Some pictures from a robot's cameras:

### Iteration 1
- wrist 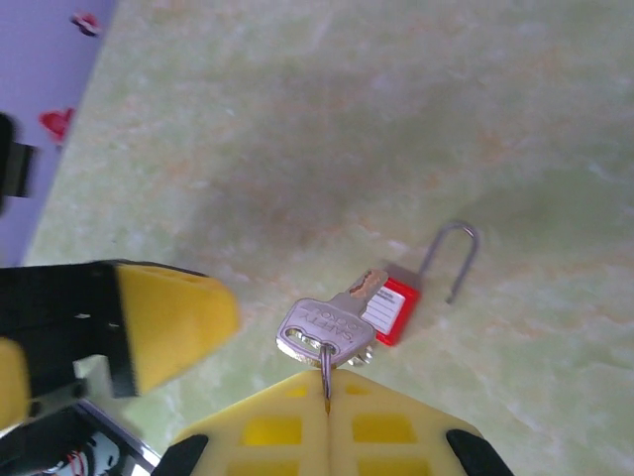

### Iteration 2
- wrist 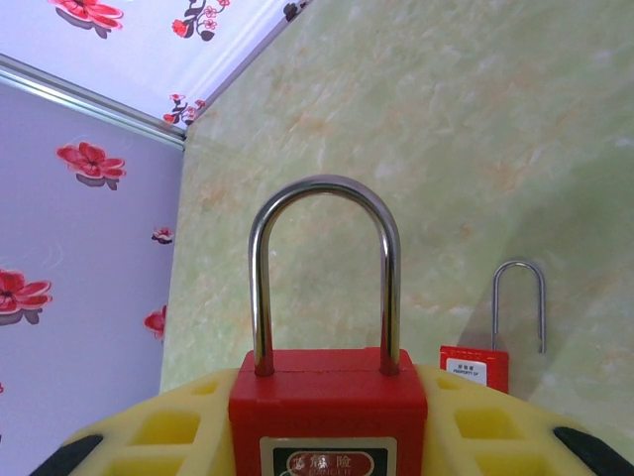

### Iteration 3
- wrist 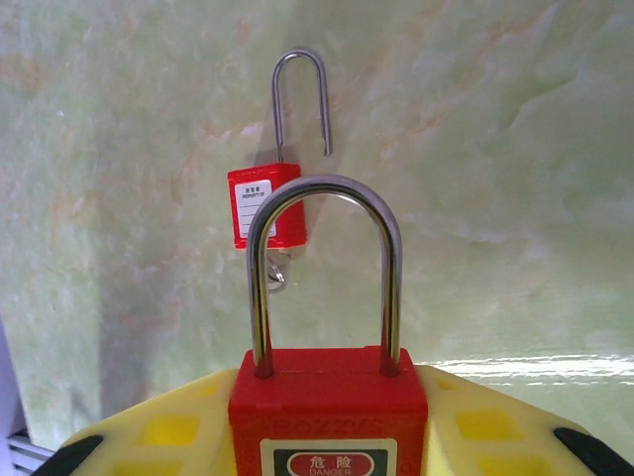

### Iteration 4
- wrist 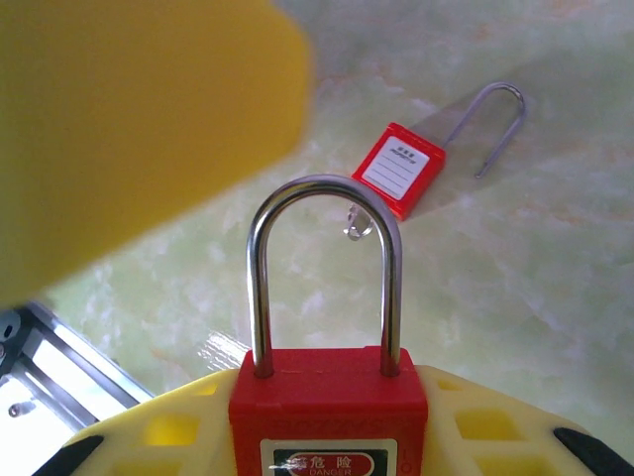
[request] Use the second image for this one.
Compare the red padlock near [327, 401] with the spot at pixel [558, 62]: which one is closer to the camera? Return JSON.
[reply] {"estimate": "red padlock near [327, 401]"}
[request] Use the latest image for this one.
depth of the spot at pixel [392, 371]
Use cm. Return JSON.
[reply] {"estimate_cm": 7.9}
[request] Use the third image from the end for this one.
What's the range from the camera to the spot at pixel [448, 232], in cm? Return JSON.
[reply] {"estimate_cm": 29.6}
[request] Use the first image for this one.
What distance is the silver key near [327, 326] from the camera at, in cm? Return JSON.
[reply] {"estimate_cm": 10.6}
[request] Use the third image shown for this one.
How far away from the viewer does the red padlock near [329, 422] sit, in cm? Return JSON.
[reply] {"estimate_cm": 7.0}
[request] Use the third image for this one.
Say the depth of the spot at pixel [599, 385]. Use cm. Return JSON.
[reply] {"estimate_cm": 15.1}
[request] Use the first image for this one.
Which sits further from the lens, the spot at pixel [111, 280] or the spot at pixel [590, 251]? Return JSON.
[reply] {"estimate": "spot at pixel [590, 251]"}
